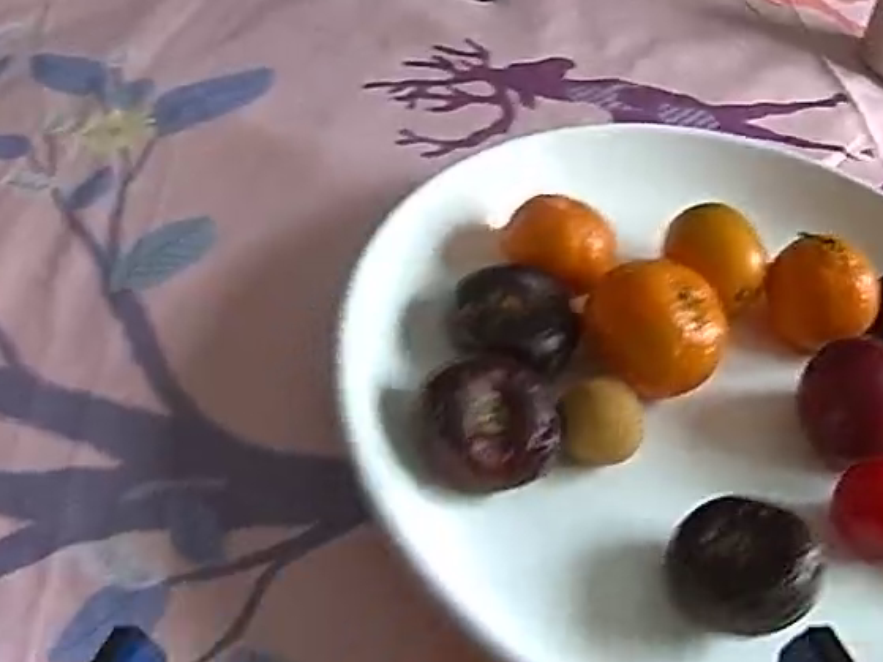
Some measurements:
1. Would pushing the dark round fruit at (744, 564) to the right, as seen from the camera, move it toward the dark wrinkled fruit at (488, 414)?
No.
2. If the image were displayed upside down on a monitor, which of the dark round fruit at (744, 564) or the orange at (656, 323) would a viewer see further up the screen?
The dark round fruit.
3. Could the gripper sweep through the whole left half of the photo and hit the orange at (656, 323)?
No.
4. If this photo were flipped left-to-right, would the dark wrinkled fruit at (488, 414) be to the right or left of the dark round fruit at (744, 564)?
Right.
